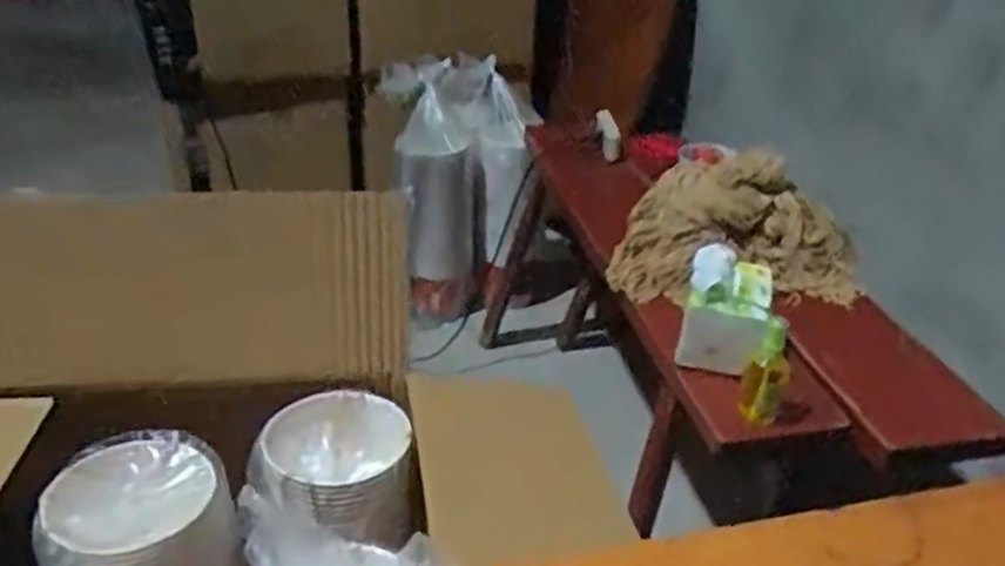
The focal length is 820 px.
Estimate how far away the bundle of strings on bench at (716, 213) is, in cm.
115.0
